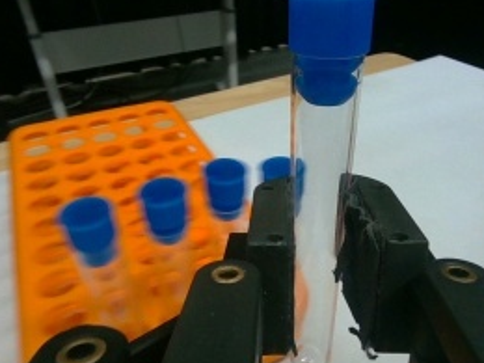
Query: Could you work out the distance between the blue cap located at (84, 216) and the tube located at (332, 12)?
[A] 2.6 inches
[B] 3.8 inches
[C] 5.8 inches
Result: [B] 3.8 inches
Query: Guess the length of the blue cap located at (84, 216).
Result: 0.9 inches
Query: Which is nearer to the camera, would you say: the tube located at (332, 12) or the blue cap located at (84, 216)?
[A] the blue cap
[B] the tube
Result: [B] the tube
